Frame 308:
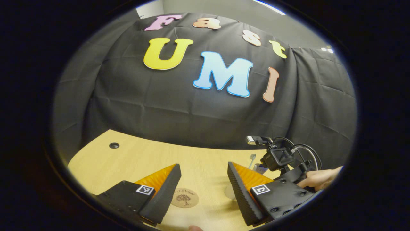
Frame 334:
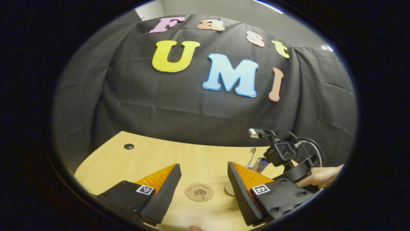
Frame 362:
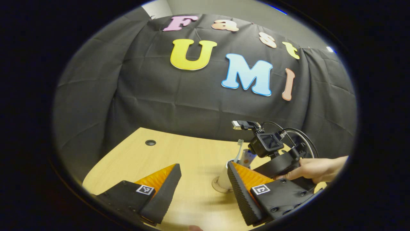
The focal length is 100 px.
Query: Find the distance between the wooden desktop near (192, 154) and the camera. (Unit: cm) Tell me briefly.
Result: About 49.2 centimetres.
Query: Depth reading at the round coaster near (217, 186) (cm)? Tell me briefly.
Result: Somewhere near 29.0 centimetres.
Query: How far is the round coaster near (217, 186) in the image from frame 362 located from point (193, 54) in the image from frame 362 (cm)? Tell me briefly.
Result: Approximately 95.5 centimetres.
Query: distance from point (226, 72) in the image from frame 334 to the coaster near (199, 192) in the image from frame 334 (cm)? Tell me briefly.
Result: ~83.3 centimetres
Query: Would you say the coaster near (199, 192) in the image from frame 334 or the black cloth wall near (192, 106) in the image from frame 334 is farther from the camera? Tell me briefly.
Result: I'd go with the black cloth wall.
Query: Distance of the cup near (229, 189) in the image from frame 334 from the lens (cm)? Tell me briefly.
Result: About 29.7 centimetres.
